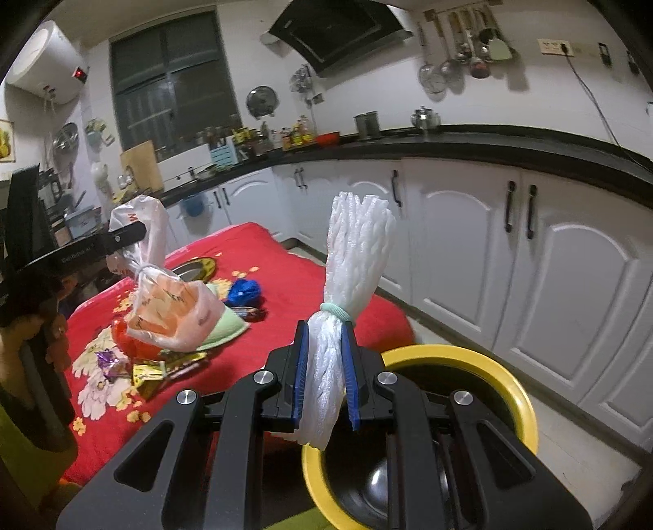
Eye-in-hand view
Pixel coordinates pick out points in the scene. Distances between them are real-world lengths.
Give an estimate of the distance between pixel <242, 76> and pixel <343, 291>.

Just about 2544 millimetres.

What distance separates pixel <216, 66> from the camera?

About 1632 millimetres from the camera.

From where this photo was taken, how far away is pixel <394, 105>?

It's about 1187 millimetres away.

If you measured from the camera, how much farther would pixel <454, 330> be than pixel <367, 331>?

568 millimetres more distance.

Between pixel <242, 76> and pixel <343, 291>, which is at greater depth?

I think pixel <242, 76>.

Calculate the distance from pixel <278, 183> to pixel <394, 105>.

My estimate is 971 millimetres.

